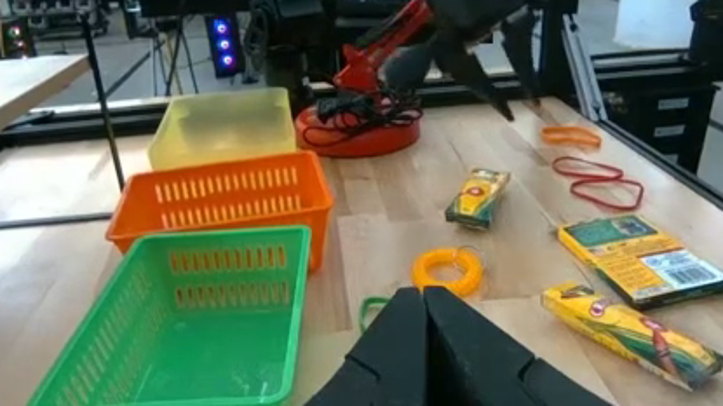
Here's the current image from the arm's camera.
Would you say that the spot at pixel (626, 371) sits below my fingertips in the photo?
Yep

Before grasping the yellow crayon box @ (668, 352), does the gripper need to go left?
Nope

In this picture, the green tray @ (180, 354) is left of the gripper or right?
Left

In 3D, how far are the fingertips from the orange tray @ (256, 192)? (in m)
0.385 m

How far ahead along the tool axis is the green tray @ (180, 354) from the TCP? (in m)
0.197 m

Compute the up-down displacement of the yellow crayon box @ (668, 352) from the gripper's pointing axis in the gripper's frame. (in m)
Down 0.116 m

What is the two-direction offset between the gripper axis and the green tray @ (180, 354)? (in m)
Left 0.129 m, then down 0.146 m

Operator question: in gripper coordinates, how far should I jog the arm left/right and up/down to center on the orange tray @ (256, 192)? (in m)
Left 0.109 m, then down 0.094 m

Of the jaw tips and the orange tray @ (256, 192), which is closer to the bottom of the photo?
The jaw tips

